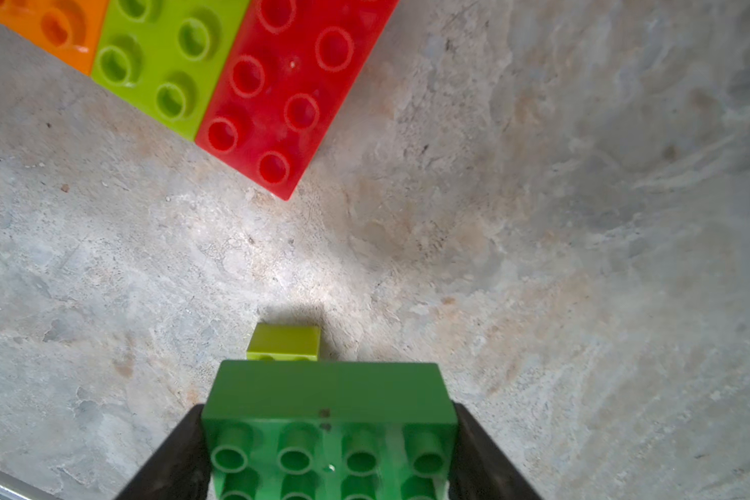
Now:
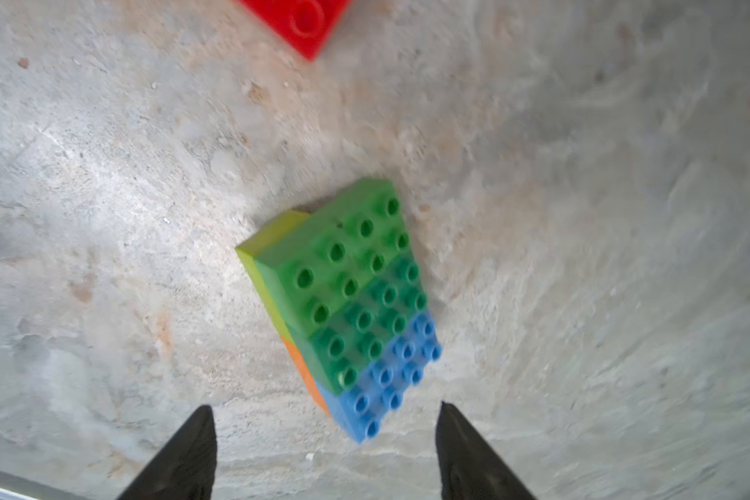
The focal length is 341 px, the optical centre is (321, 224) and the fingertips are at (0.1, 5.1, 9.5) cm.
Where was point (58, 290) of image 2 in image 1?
[104, 366]
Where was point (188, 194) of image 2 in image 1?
[205, 289]
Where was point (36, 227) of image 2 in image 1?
[84, 316]
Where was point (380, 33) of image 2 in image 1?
[382, 132]
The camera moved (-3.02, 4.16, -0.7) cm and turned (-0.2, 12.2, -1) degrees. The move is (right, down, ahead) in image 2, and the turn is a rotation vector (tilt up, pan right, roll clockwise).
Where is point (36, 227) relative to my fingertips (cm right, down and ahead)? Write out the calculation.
In image 1: (84, 316)
Lens distortion: small
Without the rotation = (84, 316) rotated by (0.2, -12.2, 1) degrees = (-46, 328)
Parallax in y = 328 - 227 = 101 px
Pixels from centre = 328 - 224 = 104 px
Depth = (focal length * move down - pixels from centre * move ahead) / parallax = (341 * 4.16 - 104 * (-0.7)) / 101 = (1418.56 - (-72.8)) / 101 = 1491.36 / 101 = 14.8 cm
Right of the camera = (x - centre x) * depth / focal length = (36 - 321) * 14.8 / 341 = -12.4 cm
Down from the camera = (y - centre y) * depth / focal length = (227 - 224) * 14.8 / 341 = 0.1 cm
From the fingertips = (right, down, depth) - fingertips = (-12.4, 0.1, 14.8) - (0.1, 5.1, 9.5) = (-12.5, -5.0, 5.3) cm
Between the fingers? no
